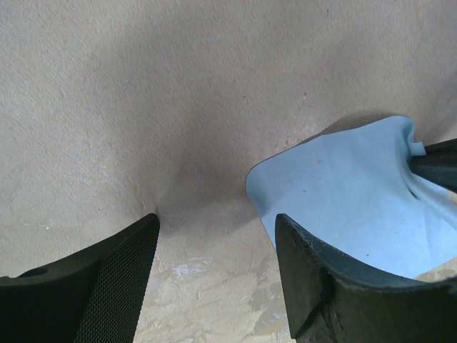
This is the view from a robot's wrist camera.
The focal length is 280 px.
Query: How far are the gripper fingertips from the light blue cloth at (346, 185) (cm)?
Result: Roughly 7.9 centimetres.
